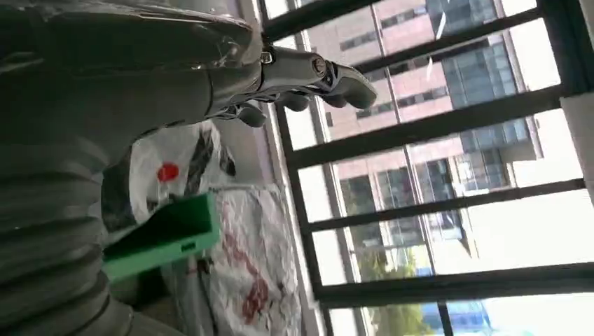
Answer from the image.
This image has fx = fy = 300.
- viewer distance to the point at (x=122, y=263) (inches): 9.9
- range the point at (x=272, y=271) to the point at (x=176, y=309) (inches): 6.3
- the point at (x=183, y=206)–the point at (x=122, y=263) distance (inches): 5.2
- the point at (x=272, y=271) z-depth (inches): 19.3
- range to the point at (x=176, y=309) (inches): 14.6
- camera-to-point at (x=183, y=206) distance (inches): 15.0
